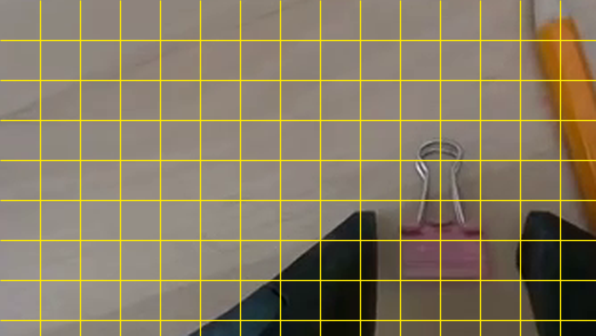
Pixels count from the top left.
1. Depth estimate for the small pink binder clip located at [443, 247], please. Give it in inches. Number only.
4.2
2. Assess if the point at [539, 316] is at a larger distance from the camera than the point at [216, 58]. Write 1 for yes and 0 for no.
0
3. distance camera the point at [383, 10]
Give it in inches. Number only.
4.4
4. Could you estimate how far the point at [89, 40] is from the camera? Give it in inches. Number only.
5.0
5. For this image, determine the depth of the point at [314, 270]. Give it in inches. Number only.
3.1
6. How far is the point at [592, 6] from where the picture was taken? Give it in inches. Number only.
4.0
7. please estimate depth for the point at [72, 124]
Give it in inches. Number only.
5.0
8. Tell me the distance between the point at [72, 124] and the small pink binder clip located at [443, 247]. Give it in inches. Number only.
3.1
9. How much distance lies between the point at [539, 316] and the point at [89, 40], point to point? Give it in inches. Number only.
4.1
